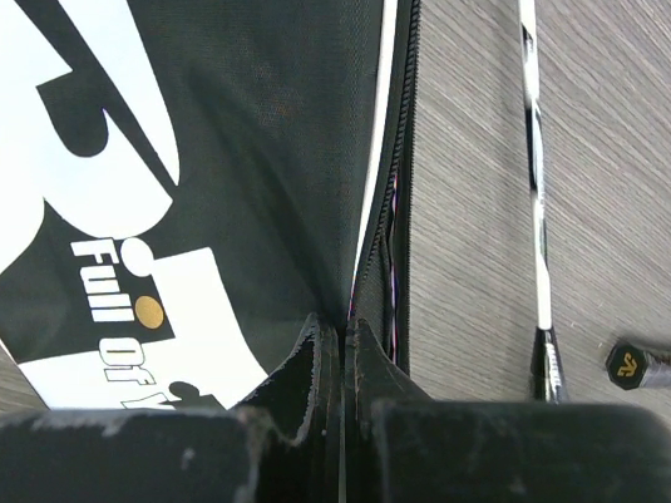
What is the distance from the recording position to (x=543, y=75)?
0.793ft

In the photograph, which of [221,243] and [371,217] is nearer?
[371,217]

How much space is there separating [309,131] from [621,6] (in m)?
0.187

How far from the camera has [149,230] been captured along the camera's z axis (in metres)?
0.193

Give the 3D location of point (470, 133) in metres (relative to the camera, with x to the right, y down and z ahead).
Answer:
(0.066, -0.058, 0.240)

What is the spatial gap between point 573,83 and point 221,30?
0.179m

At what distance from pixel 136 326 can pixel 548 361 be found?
24.6cm

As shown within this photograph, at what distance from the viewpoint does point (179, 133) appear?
0.600 feet

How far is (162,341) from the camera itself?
202mm

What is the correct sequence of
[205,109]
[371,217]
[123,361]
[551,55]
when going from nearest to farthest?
[371,217] < [205,109] < [123,361] < [551,55]

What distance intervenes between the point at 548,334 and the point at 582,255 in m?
0.053

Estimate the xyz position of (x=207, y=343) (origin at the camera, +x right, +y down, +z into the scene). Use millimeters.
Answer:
(-51, 37, 199)

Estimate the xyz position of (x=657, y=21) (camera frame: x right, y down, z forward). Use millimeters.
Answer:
(166, -119, 250)

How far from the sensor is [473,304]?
10.89 inches

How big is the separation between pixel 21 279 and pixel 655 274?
35.4 centimetres

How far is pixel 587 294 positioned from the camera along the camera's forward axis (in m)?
0.301

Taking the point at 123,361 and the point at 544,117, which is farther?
the point at 544,117

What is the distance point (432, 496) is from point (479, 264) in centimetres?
24.5

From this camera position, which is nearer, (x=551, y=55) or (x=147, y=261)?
(x=147, y=261)

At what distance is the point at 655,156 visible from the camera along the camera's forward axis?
0.918 feet

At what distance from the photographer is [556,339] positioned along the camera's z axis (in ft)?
1.002

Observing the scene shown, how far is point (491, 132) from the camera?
243 millimetres

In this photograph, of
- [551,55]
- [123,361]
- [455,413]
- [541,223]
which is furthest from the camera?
[541,223]
